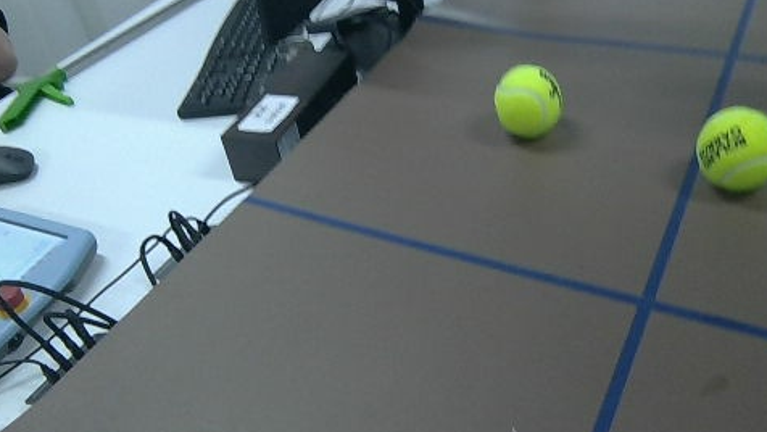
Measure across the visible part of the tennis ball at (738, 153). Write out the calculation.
Real span: about 8.0 cm
Opposite edges: (738, 107), (738, 192)
Apparent span = 192 - 107 = 85 px
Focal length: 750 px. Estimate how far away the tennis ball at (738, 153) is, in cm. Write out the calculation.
Distance from the camera = focal length * real span / apparent span = 750 * 8.0 / 85 = 70.6 cm
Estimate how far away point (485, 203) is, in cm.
79.1
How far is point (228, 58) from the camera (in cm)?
131.4
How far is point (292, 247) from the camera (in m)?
0.766
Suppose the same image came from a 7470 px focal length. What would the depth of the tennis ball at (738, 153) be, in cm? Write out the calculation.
Distance from the camera = focal length * real span / apparent span = 7470 * 8.0 / 85 = 703.1 cm
